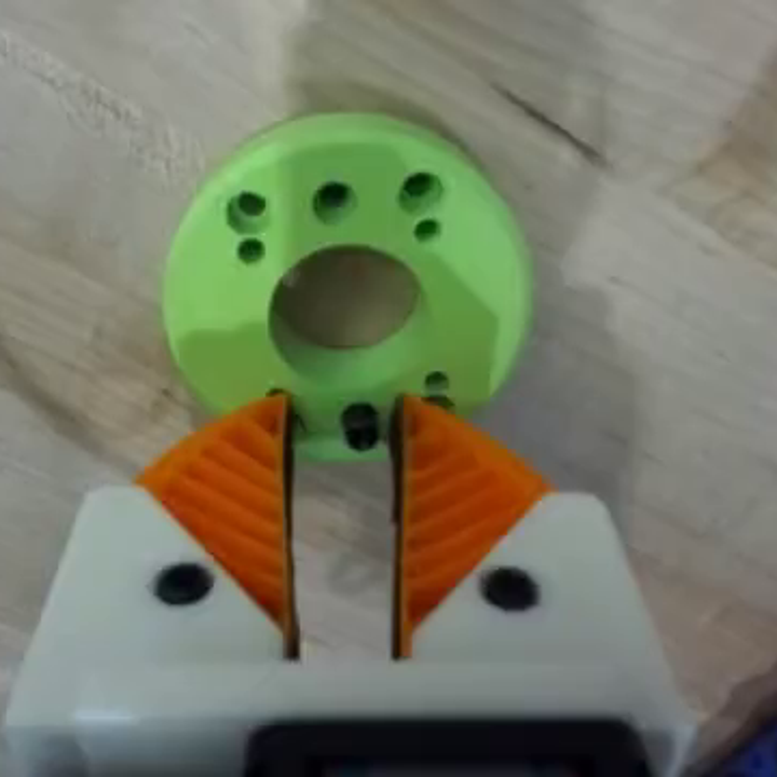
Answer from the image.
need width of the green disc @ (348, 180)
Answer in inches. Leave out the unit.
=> 3.3
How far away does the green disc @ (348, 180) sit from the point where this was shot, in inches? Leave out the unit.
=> 6.7
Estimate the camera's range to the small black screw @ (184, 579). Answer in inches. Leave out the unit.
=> 5.6
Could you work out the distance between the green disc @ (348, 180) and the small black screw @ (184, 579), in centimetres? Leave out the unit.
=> 8.9
